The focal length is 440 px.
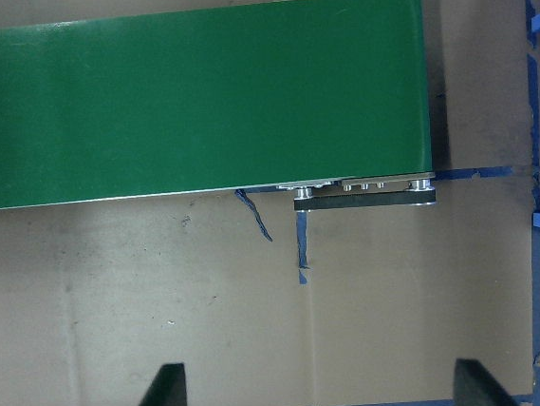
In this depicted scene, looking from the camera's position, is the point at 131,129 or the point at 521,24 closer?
the point at 131,129

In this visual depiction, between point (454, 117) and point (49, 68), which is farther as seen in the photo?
point (454, 117)

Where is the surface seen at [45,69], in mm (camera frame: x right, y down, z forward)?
(-191, -113, 383)

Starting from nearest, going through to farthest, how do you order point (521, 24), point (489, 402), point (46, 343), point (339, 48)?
point (489, 402) → point (339, 48) → point (521, 24) → point (46, 343)

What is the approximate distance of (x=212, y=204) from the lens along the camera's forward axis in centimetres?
45.2

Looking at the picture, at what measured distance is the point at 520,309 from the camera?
0.45 meters

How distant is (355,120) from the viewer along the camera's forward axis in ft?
1.22

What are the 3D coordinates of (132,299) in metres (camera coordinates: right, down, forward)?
(-0.143, 0.100, 0.462)

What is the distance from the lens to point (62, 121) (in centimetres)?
38.3

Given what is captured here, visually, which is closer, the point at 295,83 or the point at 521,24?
the point at 295,83

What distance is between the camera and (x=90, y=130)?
0.38 metres

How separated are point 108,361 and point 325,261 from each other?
251 millimetres

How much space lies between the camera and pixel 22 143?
1.263ft

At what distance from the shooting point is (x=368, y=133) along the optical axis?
37.1cm

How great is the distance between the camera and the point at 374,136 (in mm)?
371

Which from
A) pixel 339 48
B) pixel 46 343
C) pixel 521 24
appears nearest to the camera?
pixel 339 48

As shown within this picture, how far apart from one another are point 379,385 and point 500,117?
30.1 cm

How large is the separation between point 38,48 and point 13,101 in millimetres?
49

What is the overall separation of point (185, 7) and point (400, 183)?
0.27 meters

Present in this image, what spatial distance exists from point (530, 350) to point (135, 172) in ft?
1.41

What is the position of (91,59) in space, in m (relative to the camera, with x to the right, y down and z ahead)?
(-0.150, -0.121, 0.380)

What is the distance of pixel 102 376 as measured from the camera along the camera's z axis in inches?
18.45

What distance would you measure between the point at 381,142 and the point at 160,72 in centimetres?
19.5
